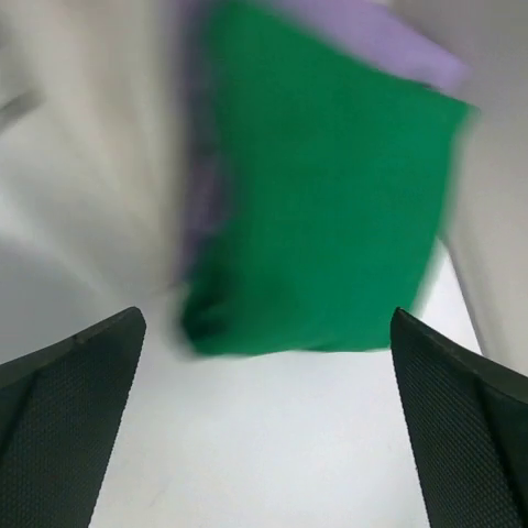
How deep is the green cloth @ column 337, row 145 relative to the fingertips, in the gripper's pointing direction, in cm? The fingertips would draw even with the green cloth @ column 337, row 145 after a forward move of 12.9 centimeters.
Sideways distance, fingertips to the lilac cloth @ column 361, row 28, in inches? To line the gripper up with the lilac cloth @ column 361, row 28, it needs to move 2.1 inches right.
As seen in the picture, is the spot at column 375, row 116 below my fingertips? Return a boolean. False.
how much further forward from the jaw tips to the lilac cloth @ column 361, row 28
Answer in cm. The remaining forward travel before the fingers are even with the lilac cloth @ column 361, row 28 is 19.9 centimeters.
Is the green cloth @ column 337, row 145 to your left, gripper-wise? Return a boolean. False
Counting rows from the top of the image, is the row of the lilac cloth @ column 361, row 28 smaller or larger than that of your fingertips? The row number is smaller for the lilac cloth @ column 361, row 28.
